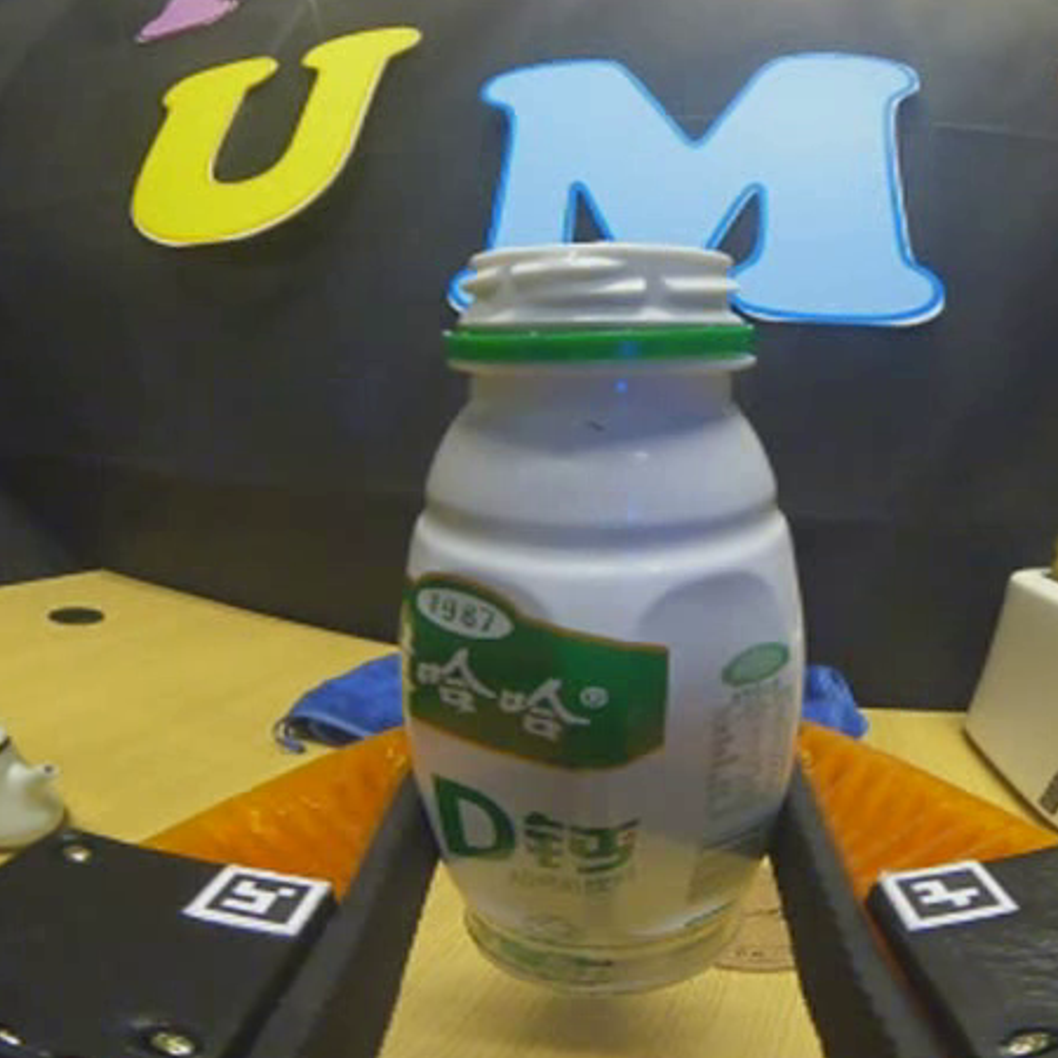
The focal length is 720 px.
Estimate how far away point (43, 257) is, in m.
0.58
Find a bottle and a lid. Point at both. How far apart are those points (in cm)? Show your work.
Bottle: pixel (600, 619), depth ≈ 8.1 cm
Lid: pixel (588, 302), depth ≈ 8.1 cm
Offset in the image plane ≈ 4.2 cm
Depth offset = 8.1 - 8.1 = 0.0 cm
Straight-line distance = √(offset in the image plane² + depth offset²) = √(4.2² + 0.0²) = 4.2 cm
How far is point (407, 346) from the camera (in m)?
0.58
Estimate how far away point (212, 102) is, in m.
0.58
